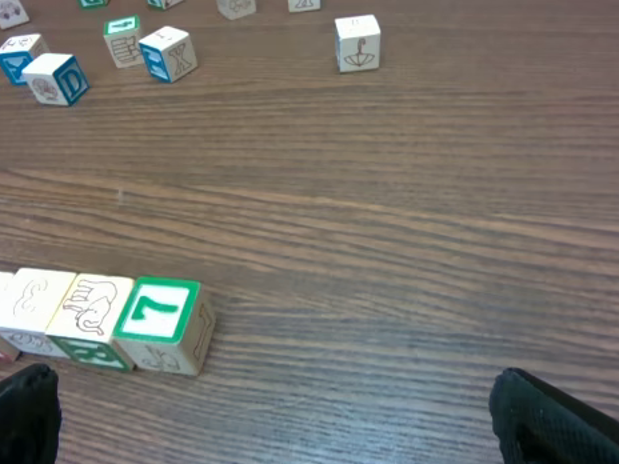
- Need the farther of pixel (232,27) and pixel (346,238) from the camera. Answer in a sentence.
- Of pixel (232,27) and pixel (346,238), the one farther from the camera is pixel (232,27).
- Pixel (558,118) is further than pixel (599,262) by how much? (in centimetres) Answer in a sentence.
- How much farther pixel (558,118) is than pixel (599,262) from the camera: 7.1 cm.
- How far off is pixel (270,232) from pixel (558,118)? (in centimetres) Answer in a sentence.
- Taking depth into account, pixel (558,118) and pixel (270,232) are 19.8 cm apart.
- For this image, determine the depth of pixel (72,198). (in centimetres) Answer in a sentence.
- The camera sees pixel (72,198) at a depth of 26.6 cm.
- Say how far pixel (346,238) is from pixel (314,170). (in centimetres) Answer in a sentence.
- The estimated distance from pixel (314,170) to pixel (346,238) is 5.7 cm.
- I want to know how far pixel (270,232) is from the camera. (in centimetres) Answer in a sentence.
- Relative to the camera, pixel (270,232) sits at a depth of 23.6 cm.
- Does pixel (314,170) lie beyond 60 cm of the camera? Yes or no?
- No
